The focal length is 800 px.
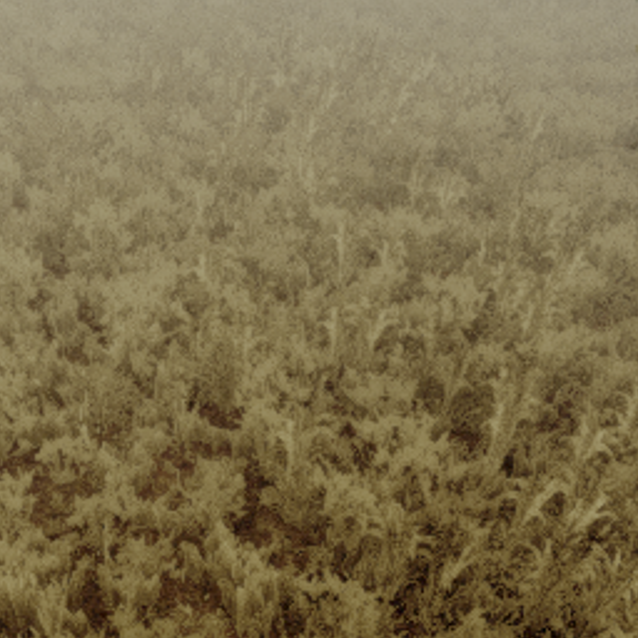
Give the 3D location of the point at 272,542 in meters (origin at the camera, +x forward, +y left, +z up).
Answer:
(4.91, 0.31, -1.44)

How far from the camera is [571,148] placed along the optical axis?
10827 millimetres

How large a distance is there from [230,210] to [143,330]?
7.96ft

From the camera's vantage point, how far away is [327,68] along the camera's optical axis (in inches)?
461

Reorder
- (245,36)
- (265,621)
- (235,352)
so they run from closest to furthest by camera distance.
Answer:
(265,621), (235,352), (245,36)

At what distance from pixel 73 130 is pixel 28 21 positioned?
11.4 feet

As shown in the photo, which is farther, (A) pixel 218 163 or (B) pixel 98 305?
(A) pixel 218 163

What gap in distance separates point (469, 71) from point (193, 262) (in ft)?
20.3

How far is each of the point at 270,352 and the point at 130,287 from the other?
1.35 meters

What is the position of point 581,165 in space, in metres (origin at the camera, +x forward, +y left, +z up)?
(9.27, -2.75, 1.52)

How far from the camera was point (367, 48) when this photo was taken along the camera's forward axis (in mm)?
12164

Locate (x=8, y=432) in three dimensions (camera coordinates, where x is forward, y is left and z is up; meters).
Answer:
(5.29, 2.15, -0.79)

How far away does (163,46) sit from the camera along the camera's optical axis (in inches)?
464

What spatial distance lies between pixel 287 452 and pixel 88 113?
5.34 metres

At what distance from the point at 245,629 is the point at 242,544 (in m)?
0.67

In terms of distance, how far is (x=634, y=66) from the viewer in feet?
46.3

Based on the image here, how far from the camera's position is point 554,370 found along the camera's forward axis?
661 cm

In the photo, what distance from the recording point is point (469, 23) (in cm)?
1419

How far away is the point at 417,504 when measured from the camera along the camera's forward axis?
196 inches

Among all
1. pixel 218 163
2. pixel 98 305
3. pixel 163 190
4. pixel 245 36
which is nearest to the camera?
pixel 98 305

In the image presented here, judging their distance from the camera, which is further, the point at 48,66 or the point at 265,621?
the point at 48,66

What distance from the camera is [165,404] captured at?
5.82 m

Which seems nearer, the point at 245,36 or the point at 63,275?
the point at 63,275
